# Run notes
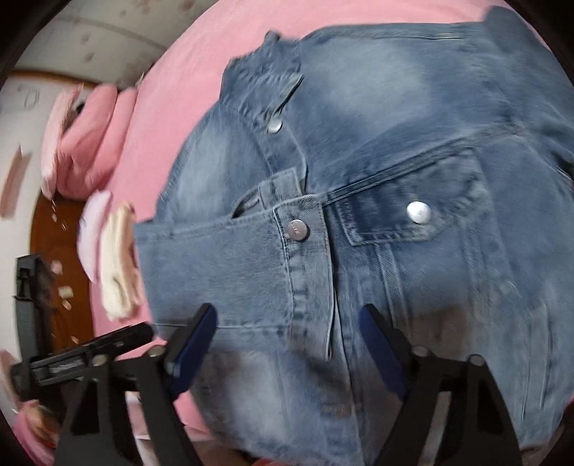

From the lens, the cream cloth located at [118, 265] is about 435 millimetres away.
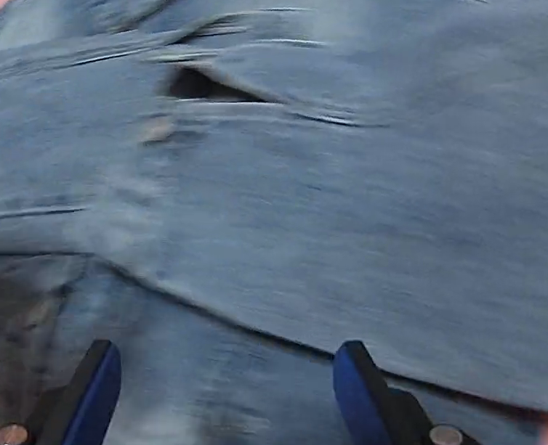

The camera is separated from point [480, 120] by 195 millimetres.
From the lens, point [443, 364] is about 171 millimetres away.
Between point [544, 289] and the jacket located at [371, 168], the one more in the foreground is point [544, 289].
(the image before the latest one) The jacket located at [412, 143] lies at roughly 141 millimetres from the camera.
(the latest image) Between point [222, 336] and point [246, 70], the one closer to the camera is point [222, 336].
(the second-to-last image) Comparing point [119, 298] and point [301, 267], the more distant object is point [119, 298].
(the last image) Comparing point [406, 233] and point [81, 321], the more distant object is point [81, 321].
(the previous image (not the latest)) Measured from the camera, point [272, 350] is 212 millimetres away.
